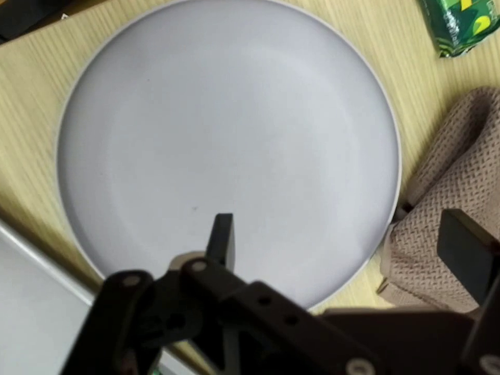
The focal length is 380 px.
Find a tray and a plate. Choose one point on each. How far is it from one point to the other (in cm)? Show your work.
Tray: pixel (1, 228), depth ≈ 28.1 cm
Plate: pixel (230, 145), depth ≈ 30.1 cm
Difference in the image plane ≈ 17.9 cm
Depth difference = 30.1 − 28.1 = 2.0 cm
Straight-line distance = √(difference in the image plane² + depth difference²) = √(17.9² + 2.0²) = 18.0 cm
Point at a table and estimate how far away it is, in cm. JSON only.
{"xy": [6, 135], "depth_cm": 28.5}
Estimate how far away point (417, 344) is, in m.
0.083
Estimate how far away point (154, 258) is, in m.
0.315
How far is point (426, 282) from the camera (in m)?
0.294
